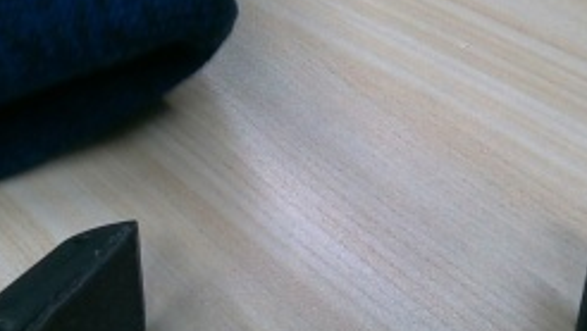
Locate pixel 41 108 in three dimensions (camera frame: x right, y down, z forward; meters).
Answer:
(-0.059, -0.013, 0.126)

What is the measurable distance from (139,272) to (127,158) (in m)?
0.047

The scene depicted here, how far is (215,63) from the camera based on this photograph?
0.457ft

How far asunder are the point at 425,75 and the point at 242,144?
0.167ft

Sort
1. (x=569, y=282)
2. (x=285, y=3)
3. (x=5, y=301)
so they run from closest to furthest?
(x=5, y=301) < (x=569, y=282) < (x=285, y=3)

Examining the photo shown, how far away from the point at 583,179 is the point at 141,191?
0.333 feet

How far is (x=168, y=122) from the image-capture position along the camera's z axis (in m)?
0.129

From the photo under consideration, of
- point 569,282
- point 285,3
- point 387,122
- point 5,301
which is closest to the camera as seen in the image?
point 5,301

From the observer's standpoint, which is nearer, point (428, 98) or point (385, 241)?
point (385, 241)

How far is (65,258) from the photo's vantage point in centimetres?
7.2

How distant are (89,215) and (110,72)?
3.4 centimetres

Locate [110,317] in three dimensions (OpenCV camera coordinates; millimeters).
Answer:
(-26, 22, 74)

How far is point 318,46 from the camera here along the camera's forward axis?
14.2cm

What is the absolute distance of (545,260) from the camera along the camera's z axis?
4.22 inches

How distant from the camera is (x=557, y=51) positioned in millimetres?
139

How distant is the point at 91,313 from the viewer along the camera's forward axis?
0.224ft

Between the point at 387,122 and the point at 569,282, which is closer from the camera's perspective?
the point at 569,282

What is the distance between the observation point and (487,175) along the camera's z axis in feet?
0.390

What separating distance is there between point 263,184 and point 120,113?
0.038 metres

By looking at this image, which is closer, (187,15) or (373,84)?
(187,15)

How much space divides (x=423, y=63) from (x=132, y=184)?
0.080 meters

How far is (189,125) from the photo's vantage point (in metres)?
0.129

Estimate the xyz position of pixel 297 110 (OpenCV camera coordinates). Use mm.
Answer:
(1, -13, 130)
